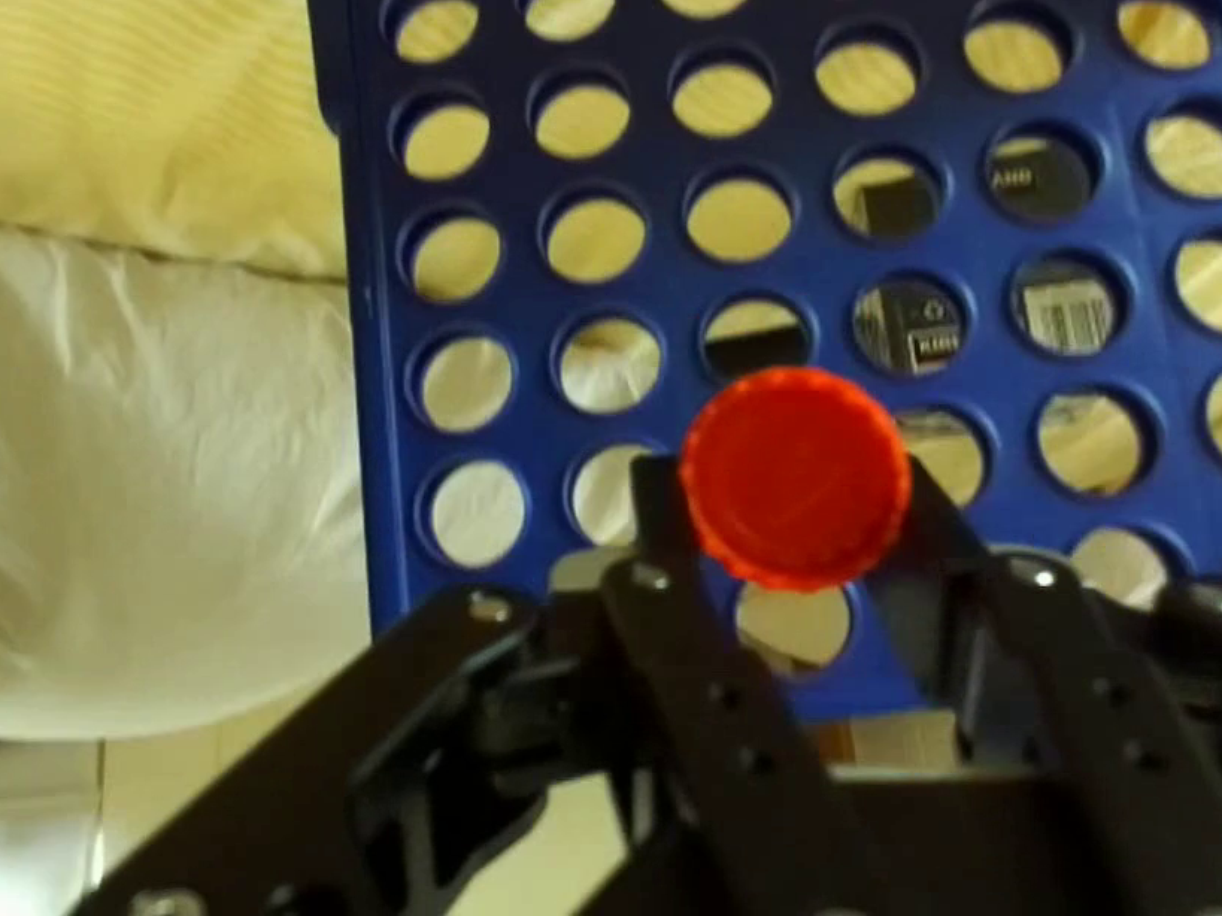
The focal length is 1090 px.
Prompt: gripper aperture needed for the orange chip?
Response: about 3.3cm

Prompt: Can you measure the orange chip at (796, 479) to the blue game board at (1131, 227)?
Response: about 13.5cm

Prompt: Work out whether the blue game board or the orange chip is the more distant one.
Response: the blue game board

